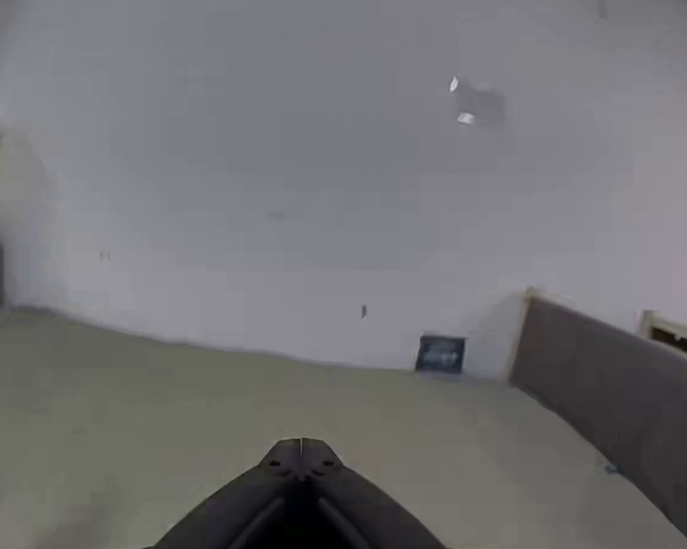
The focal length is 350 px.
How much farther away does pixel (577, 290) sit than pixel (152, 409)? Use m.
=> 0.592 m.
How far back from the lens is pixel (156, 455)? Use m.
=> 0.498 m.
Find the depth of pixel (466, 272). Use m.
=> 1.183 m.
